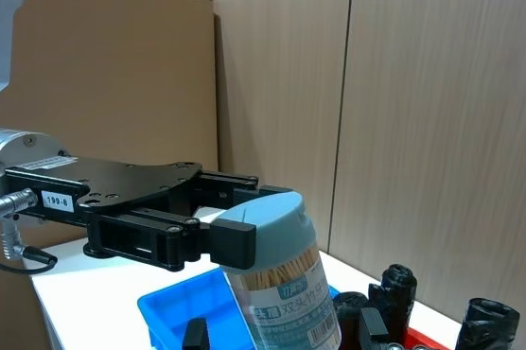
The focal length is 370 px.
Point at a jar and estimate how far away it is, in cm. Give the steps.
Position in the image: (287, 287)
Endpoints: (235, 297), (325, 274)
Span in pixels = √((325 - 235)² + (297 - 274)²) = 93 px
True span ≈ 4.5 cm
Depth = focal length × true span / span in pixels = 370 × 4.5 / 93 = 17.9 cm
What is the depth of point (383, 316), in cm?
44.0
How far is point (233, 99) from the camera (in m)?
0.92
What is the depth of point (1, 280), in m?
0.71
